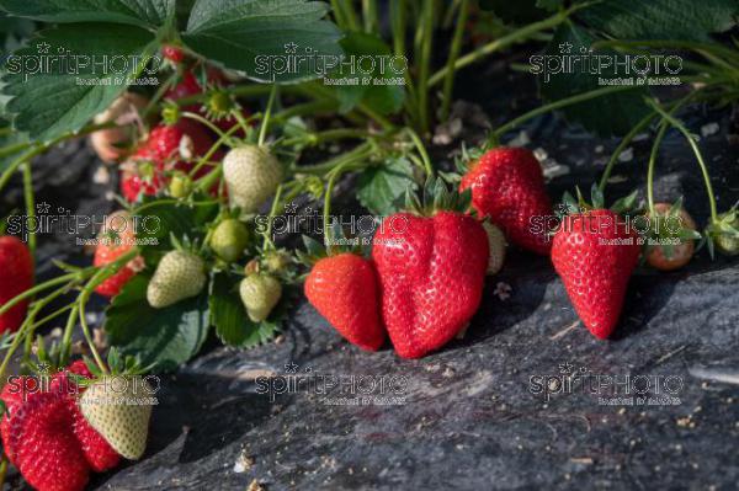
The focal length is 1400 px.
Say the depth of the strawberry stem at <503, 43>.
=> 535 millimeters.
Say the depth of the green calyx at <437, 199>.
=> 449 millimeters.
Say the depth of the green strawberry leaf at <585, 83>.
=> 498 millimeters.
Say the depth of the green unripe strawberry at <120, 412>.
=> 445 millimeters.
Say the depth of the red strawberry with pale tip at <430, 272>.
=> 443 millimeters.
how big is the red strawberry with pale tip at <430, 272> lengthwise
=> 55 millimeters.
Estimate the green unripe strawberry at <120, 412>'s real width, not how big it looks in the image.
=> 22 millimeters.
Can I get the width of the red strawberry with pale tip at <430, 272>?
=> 35 millimeters.
